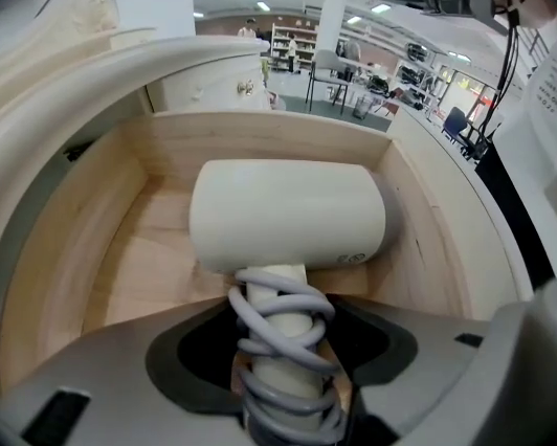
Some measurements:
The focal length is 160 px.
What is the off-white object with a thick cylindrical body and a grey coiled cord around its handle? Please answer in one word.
Hairdryer
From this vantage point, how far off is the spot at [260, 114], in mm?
101
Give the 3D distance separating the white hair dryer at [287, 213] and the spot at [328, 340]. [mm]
78
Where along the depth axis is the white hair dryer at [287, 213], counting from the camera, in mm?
79
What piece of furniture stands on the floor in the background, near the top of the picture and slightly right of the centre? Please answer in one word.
Chair
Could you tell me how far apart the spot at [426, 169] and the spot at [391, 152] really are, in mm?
36
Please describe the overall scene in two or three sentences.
An off-white hair dryer with a grey coiled cord around its handle lies in an open wooden drawer, with the grey and black parts of a gripper visible in the foreground. Behind the drawer is a large, brightly lit room containing chairs, shelves and assorted equipment. Windows are visible on the right side of the background.
